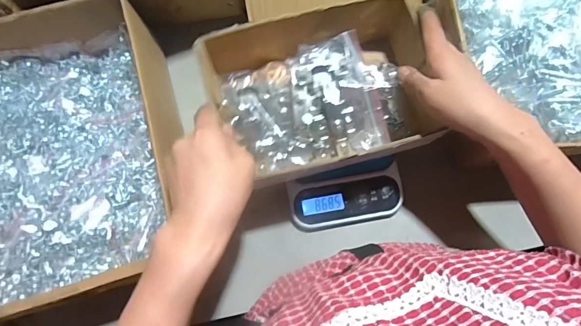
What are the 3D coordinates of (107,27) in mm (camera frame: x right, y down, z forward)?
(-227, -172, 496)

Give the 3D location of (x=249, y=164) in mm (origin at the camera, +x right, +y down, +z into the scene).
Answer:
(-35, 1, 346)

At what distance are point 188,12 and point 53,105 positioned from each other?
0.210 meters

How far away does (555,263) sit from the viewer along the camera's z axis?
231mm

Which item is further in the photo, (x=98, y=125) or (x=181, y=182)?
(x=98, y=125)

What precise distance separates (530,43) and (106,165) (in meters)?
0.508

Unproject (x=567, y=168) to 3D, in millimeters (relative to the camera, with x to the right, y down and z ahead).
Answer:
(239, 5, 310)

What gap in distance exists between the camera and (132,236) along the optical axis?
1.461ft

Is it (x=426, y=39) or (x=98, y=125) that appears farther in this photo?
(x=98, y=125)

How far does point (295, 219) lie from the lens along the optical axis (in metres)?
0.486

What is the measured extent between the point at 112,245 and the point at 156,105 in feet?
0.533

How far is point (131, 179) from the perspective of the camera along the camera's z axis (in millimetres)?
456

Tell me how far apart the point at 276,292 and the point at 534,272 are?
0.840ft

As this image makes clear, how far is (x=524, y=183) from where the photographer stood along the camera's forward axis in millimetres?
330

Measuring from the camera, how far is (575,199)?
0.306 meters

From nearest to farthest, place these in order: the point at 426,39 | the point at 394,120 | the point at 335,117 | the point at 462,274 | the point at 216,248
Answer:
1. the point at 462,274
2. the point at 216,248
3. the point at 426,39
4. the point at 335,117
5. the point at 394,120

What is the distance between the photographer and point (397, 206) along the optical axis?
1.580ft

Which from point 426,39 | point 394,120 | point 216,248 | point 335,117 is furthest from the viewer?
point 394,120

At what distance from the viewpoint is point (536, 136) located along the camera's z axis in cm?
31.1

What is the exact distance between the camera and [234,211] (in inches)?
13.17

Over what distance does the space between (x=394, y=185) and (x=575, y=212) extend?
0.674 feet

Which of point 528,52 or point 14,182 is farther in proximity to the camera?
point 14,182
